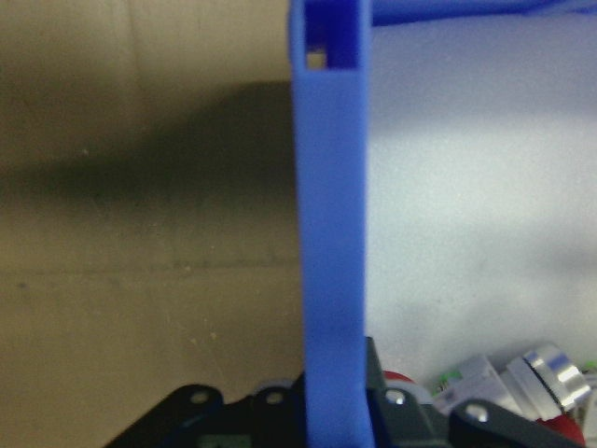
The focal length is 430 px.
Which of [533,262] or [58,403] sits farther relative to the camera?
[58,403]

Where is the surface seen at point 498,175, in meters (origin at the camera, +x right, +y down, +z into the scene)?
(0.113, -0.028, 0.249)

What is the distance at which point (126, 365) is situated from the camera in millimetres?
287

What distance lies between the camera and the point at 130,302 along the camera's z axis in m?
0.274

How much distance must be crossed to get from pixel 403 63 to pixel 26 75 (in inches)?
8.02

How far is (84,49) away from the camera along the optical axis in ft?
0.762

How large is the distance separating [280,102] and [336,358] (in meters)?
0.172

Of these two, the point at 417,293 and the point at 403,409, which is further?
the point at 417,293

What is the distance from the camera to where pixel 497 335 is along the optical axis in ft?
0.908

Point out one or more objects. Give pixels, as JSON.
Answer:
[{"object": "bin wall", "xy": [331, 234]}]

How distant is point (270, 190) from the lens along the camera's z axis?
0.836 ft

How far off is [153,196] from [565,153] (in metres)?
0.240

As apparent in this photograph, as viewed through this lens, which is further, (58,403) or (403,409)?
(58,403)

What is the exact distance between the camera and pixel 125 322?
10.94 inches

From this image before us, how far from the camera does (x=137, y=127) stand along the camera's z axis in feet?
0.800

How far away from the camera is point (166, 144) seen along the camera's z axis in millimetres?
247

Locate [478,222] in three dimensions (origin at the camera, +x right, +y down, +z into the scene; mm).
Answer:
(105, -1, 257)

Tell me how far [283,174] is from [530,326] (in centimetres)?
18.5
